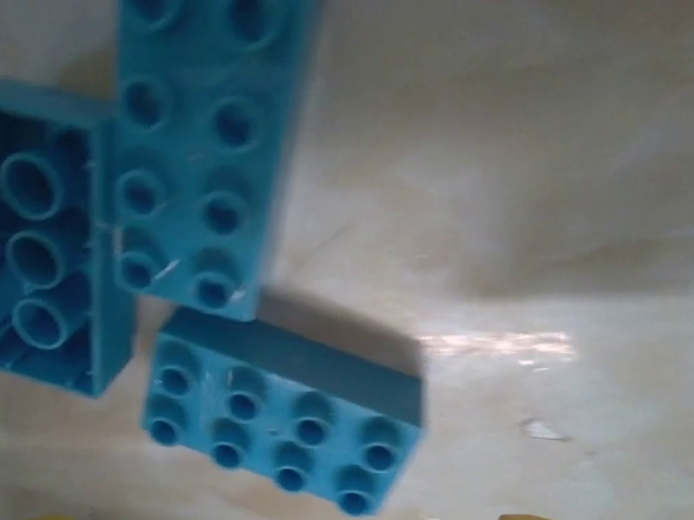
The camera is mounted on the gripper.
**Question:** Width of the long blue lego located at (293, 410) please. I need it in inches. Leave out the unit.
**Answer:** 1.4

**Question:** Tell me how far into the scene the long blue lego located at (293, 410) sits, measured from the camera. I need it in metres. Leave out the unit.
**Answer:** 0.122

